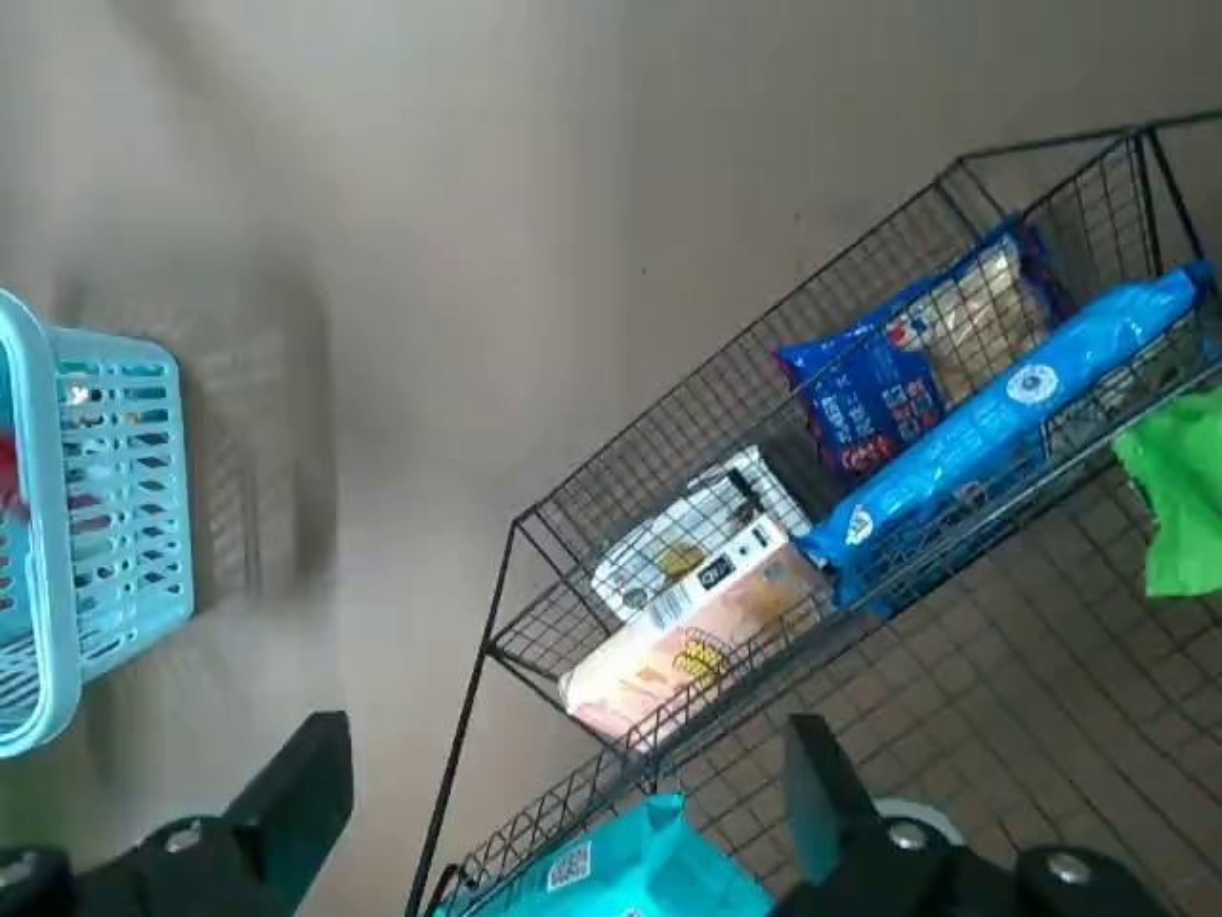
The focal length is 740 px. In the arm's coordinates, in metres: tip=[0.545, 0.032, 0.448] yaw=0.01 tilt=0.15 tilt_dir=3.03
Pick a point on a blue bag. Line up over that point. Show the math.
Blue bag: pixel (986, 447)
Going straight down, the gripper lands at: (686, 475)
Gap right in the picture ≈ 0.158 m
Gap up in the picture ≈ 0.038 m
Picture right, in the arm's axes = (cos(yaw), sin(yaw)) = (cos(0.01), sin(0.01)) = (1.000, 0.010)
Picture up, in the arm's axes = (-sin(yaw), cos(yaw)) = (-0.010, 1.000)
Move = gap right · picture right + gap up · picture up = 0.158 · (1.000, 0.010) + 0.038 · (-0.010, 1.000) = (0.158, 0.040) m
Goal = tip + move = (0.545, 0.032) + (0.158, 0.040) = (0.703, 0.072) m
Length of the move = √(0.158² + 0.040²) = 0.163 m
Lined up to begin with (within 0.02 m)? 0.163 ≥ 0.02, so no
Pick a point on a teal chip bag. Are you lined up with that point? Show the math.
Teal chip bag: pixel (638, 864)
Going straight down, the gripper lands at: (686, 475)
Gap right in the picture ≈ 0.006 m, after correcting for the viewing angle (in raw pixels, the point is left of the landing spot)
Gap up in the picture ≈ -0.075 m
Picture right, in the arm's axes = (cos(yaw), sin(yaw)) = (cos(0.01), sin(0.01)) = (1.000, 0.010)
Picture up, in the arm's axes = (-sin(yaw), cos(yaw)) = (-0.010, 1.000)
Move = gap right · picture right + gap up · picture up = 0.006 · (1.000, 0.010) + (-0.075) · (-0.010, 1.000) = (0.007, -0.075) m
Goal = tip + move = (0.545, 0.032) + (0.007, -0.075) = (0.552, -0.043) m
Length of the move = √(0.007² + (-0.075)²) = 0.075 m
Lined up (within 0.02 m)? 0.075 ≥ 0.02, so no
